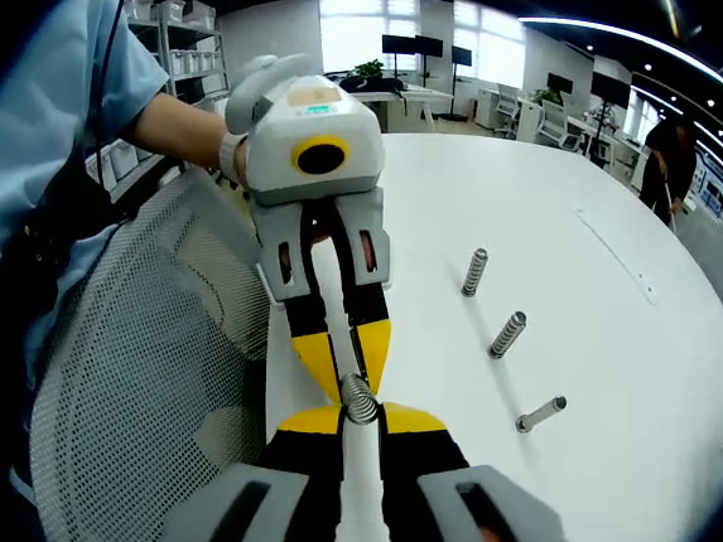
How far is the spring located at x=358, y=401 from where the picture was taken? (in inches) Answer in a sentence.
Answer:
The spring located at x=358, y=401 is at a depth of 4.7 inches.
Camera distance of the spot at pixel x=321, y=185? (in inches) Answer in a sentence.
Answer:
The spot at pixel x=321, y=185 is at a depth of 5.7 inches.
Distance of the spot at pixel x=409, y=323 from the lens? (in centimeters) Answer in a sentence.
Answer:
The range from the camera to the spot at pixel x=409, y=323 is 25.9 centimeters.
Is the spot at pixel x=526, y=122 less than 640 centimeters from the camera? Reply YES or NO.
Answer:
YES
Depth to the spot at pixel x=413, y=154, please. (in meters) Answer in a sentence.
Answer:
The spot at pixel x=413, y=154 appears at a camera distance of 0.601 meters.
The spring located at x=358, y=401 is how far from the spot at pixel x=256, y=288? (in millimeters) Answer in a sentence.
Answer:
The real-world distance between the spot at pixel x=256, y=288 and the spring located at x=358, y=401 is approximately 252 millimeters.
